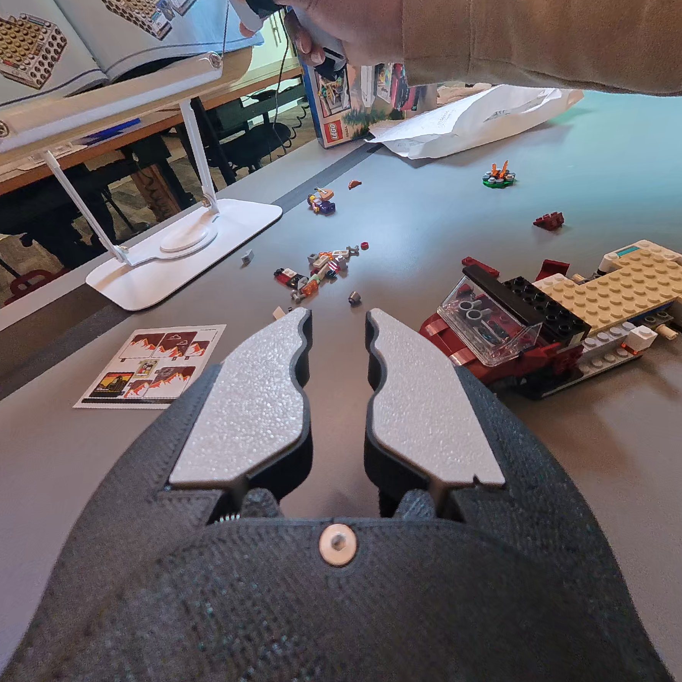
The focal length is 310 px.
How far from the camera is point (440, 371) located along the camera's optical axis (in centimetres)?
9.2

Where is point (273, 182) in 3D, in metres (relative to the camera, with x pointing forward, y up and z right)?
(0.498, 0.259, -0.111)

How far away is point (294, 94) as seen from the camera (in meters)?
1.749

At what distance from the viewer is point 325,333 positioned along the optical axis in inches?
9.41

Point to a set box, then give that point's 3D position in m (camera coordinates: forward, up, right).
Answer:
(354, 102), at (0.521, 0.411, 0.024)

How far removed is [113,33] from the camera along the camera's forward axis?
23.6 centimetres

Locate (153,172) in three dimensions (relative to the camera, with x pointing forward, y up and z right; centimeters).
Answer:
(199.0, 110.6, -122.6)

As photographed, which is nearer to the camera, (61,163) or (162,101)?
(162,101)

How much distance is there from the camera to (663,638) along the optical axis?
10.7 centimetres

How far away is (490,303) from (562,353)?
0.144ft

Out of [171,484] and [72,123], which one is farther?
[72,123]

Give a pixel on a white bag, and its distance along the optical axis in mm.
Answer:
[470, 121], 398 mm

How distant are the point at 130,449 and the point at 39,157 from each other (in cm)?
166.8

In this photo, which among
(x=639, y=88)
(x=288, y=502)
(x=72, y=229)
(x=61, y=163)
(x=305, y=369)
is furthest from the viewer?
(x=72, y=229)

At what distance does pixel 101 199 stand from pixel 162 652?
218.8 centimetres

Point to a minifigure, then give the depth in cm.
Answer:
(323,203), 38.3 cm

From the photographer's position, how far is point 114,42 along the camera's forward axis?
23.7cm

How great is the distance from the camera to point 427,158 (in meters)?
0.433

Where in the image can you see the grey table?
(569,463)

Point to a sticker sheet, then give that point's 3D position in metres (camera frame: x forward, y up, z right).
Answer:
[152,359], at (0.259, -0.015, -0.158)

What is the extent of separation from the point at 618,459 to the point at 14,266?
353.1cm

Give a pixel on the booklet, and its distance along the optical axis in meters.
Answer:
(132,14), 0.239 meters

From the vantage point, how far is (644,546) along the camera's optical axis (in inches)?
4.85
